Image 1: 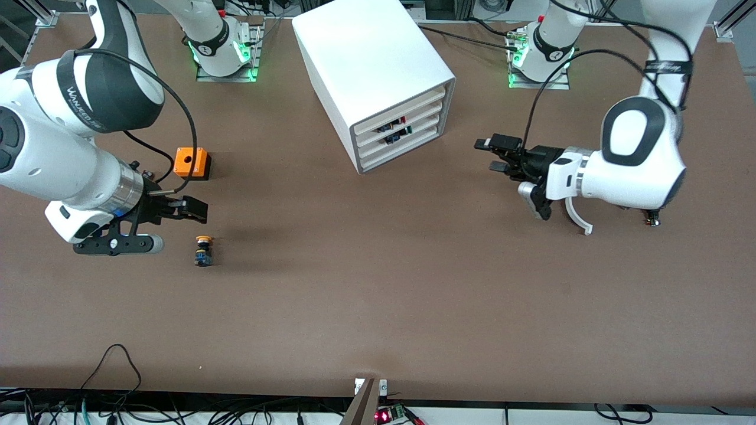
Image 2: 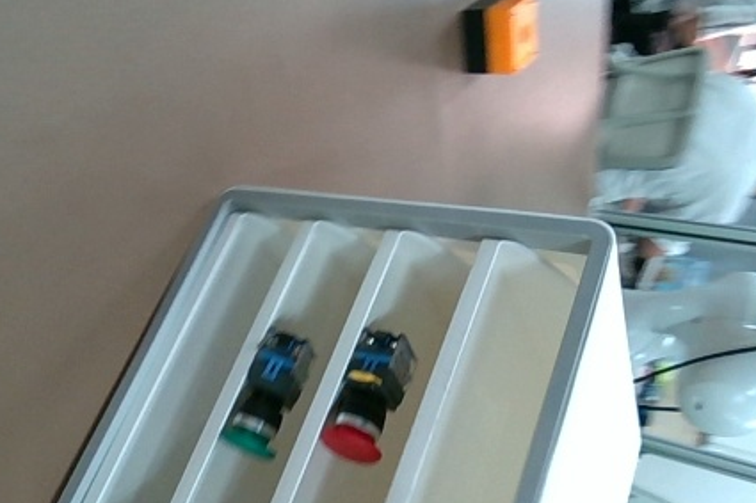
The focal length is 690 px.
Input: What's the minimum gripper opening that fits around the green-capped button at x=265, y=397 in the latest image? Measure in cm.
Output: Somewhere near 3.3cm.
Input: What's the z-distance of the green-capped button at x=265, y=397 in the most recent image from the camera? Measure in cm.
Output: Roughly 43.4cm from the viewpoint.
